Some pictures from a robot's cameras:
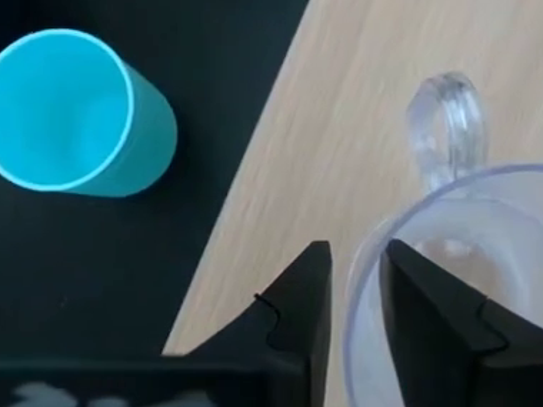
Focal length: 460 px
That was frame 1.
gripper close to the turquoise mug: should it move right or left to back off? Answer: right
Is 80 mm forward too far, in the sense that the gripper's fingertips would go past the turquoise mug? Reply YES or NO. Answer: NO
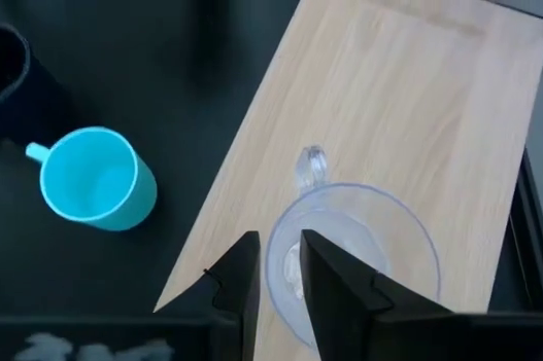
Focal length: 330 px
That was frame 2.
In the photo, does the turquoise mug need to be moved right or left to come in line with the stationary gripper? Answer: right
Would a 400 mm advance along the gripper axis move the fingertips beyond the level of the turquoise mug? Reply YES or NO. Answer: YES
